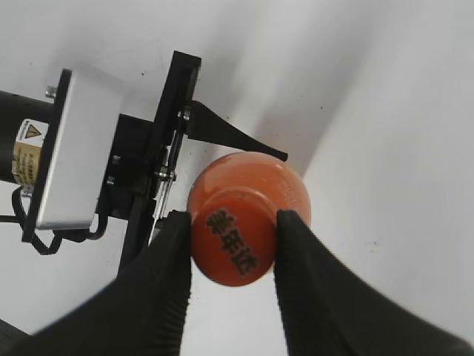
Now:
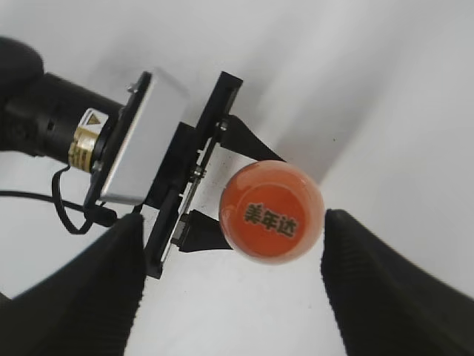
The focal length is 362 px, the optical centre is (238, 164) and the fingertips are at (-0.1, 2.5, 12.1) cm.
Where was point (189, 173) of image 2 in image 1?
[155, 176]
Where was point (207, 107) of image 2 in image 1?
[164, 95]
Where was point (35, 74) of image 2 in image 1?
out of view
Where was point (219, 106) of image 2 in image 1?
[178, 92]
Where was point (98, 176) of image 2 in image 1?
[30, 205]
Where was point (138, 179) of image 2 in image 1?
[78, 201]
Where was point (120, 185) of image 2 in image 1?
[57, 212]
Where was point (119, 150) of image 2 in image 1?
[48, 170]
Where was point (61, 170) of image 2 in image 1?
[17, 189]
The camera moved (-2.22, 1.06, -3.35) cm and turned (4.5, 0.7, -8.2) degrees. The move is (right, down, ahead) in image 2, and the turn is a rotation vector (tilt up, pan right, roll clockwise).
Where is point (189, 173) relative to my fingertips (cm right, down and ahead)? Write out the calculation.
Match in image 1: (155, 176)
Lens distortion: small
With the camera's turn undone = (155, 176) rotated by (-4.5, -0.7, 8.2) degrees = (147, 192)
Parallax in x = 147 − 189 = -42 px
Pixels from centre = 147 − 238 = -91 px
Depth = (focal length × move right − pixels from centre × move ahead) ÷ parallax = (362 × (-2.22) − (-91) × (-3.35)) ÷ (-42) = (-803.64 − 304.85) ÷ (-42) = -1108.49 ÷ (-42) = 26.4 cm
Right of the camera = (x − centre x) × depth ÷ focal length = (189 − 238) × 26.4 ÷ 362 = -3.6 cm
Down from the camera = (y − centre y) × depth ÷ focal length = (173 − 164) × 26.4 ÷ 362 = 0.7 cm
From the fingertips = (right, down, depth) − fingertips = (-3.6, 0.7, 26.4) − (-0.1, 2.5, 12.1) = (-3.5, -1.8, 14.3) cm
Would the fingertips close on that exact spot? no
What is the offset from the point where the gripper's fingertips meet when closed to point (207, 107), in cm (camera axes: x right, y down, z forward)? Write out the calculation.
Match in image 1: (164, 95)
Lens distortion: small
With the camera's turn undone = (164, 95) rotated by (-4.5, -0.7, 8.2) degrees = (169, 114)
Parallax in x = 169 − 207 = -38 px
Pixels from centre = 169 − 238 = -69 px
Depth = (focal length × move right − pixels from centre × move ahead) ÷ parallax = (362 × (-2.22) − (-69) × (-3.35)) ÷ (-38) = (-803.64 − 231.15) ÷ (-38) = -1034.79 ÷ (-38) = 27.2 cm
Right of the camera = (x − centre x) × depth ÷ focal length = (207 − 238) × 27.2 ÷ 362 = -2.3 cm
Down from the camera = (y − centre y) × depth ÷ focal length = (107 − 164) × 27.2 ÷ 362 = -4.3 cm
From the fingertips = (right, down, depth) − fingertips = (-2.3, -4.3, 27.2) − (-0.1, 2.5, 12.1) = (-2.2, -6.8, 15.1) cm
Would the fingertips close on that exact spot? no
